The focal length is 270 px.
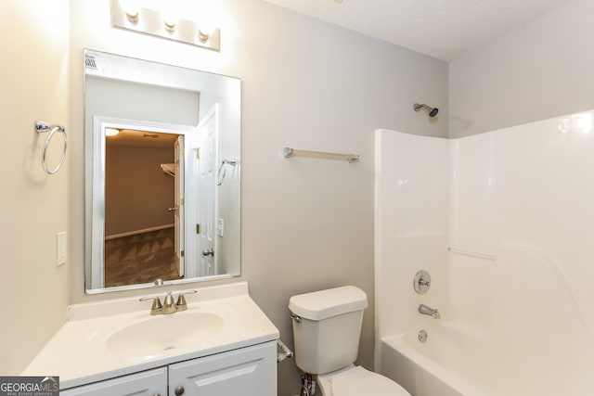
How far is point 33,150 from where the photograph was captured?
2.91 feet

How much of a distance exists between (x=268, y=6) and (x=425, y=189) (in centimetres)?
160

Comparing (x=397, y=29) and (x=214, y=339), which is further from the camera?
(x=397, y=29)

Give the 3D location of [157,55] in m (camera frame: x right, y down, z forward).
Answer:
(-0.67, -0.69, 1.31)

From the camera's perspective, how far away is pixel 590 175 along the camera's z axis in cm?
143

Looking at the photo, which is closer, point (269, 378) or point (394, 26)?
point (269, 378)

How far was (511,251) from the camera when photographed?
5.75 ft

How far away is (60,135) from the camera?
108 cm

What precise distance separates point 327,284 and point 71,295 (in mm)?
1300

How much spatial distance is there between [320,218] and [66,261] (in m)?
1.26

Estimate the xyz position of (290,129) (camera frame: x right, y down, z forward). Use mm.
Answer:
(-36, -408, 1616)

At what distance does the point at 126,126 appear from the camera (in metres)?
1.30

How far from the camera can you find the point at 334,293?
1611 millimetres

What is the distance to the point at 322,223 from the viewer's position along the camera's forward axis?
172cm

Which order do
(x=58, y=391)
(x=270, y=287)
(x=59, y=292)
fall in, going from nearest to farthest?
(x=58, y=391)
(x=59, y=292)
(x=270, y=287)

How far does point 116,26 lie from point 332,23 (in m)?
1.22

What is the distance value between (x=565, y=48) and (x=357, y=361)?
91.8 inches

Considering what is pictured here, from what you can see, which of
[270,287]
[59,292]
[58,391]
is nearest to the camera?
[58,391]

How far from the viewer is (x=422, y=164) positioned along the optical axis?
2027mm

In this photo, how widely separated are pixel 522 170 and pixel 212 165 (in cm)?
190

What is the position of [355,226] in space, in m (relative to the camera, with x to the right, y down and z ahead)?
(0.40, 0.19, 1.82)

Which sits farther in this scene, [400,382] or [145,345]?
[400,382]

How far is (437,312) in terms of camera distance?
1.92 m
